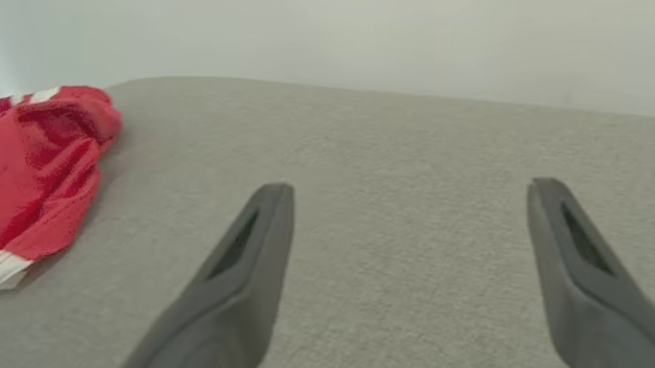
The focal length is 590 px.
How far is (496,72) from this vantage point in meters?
0.576

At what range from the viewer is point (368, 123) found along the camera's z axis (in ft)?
1.365

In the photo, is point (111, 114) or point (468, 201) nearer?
point (468, 201)

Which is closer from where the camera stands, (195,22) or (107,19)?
(195,22)

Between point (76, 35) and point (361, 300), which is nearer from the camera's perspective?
point (361, 300)

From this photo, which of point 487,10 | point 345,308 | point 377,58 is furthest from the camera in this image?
point 377,58

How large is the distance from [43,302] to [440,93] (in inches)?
16.86

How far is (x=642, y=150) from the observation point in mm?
325

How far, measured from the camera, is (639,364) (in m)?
0.070

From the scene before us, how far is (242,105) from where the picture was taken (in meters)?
0.501

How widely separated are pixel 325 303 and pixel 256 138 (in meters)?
0.185

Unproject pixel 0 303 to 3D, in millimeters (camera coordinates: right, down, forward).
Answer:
(-165, 60, 337)

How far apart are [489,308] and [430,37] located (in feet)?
1.355

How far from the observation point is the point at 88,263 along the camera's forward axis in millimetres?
344

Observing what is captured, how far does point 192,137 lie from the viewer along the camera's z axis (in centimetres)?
45.9

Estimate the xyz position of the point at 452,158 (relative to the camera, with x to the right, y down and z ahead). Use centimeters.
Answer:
(7.6, -1.5, 35.4)

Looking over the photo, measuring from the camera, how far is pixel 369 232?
12.02 inches

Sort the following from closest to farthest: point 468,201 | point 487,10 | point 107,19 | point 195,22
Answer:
1. point 468,201
2. point 487,10
3. point 195,22
4. point 107,19

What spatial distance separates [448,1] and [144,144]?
12.23 inches

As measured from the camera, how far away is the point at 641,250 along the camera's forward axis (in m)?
0.251

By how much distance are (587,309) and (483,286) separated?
0.182 meters

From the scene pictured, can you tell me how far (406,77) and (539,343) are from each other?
45.6cm

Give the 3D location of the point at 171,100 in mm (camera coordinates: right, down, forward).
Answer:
(-137, -76, 556)
